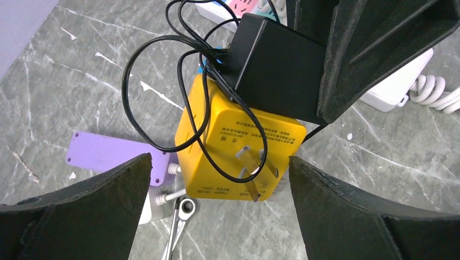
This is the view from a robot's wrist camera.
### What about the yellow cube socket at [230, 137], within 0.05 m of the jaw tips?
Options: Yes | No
Yes

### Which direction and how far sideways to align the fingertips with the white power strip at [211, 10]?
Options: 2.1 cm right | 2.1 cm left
2.1 cm left

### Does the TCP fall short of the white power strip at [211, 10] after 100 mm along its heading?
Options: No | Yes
Yes

